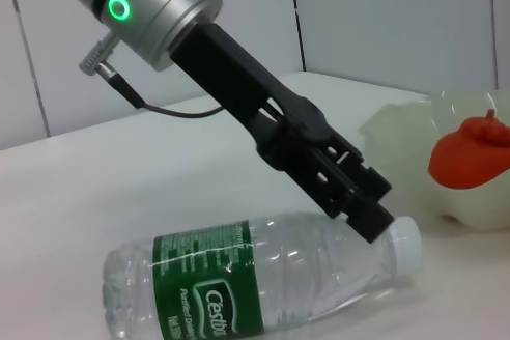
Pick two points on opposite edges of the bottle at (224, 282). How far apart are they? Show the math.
Actual size: about 17.7 cm
Edge pixels: (104, 304), (420, 247)
Size in pixels = sqrt((420 - 104)^2 + (304 - 247)^2) = 321 px
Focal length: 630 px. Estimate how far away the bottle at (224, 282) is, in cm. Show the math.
Depth = focal length * actual size / size in pixels = 630 * 17.7 / 321 = 34.7 cm
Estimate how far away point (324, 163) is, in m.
0.33
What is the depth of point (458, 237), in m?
0.43
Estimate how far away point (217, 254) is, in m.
0.34
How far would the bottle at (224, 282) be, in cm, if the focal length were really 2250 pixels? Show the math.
Depth = focal length * actual size / size in pixels = 2250 * 17.7 / 321 = 124.1 cm
